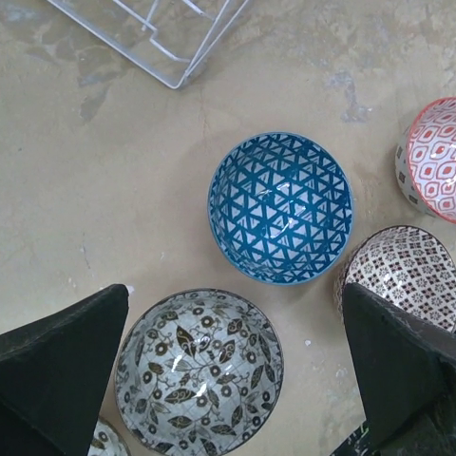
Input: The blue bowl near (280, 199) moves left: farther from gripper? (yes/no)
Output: no
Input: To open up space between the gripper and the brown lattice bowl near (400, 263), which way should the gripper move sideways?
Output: left
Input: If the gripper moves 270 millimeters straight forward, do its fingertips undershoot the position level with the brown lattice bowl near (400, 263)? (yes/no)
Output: no
